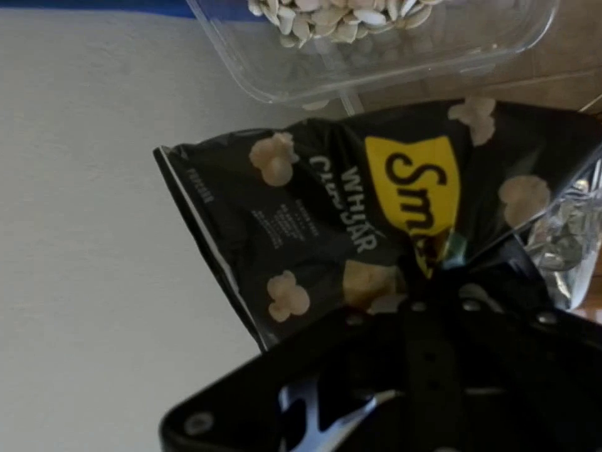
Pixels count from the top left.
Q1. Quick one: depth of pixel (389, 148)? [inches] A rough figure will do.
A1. 6

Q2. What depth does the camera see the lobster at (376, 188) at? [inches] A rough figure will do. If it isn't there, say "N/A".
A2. N/A

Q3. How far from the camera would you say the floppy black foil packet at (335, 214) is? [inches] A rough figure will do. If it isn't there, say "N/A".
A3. 6

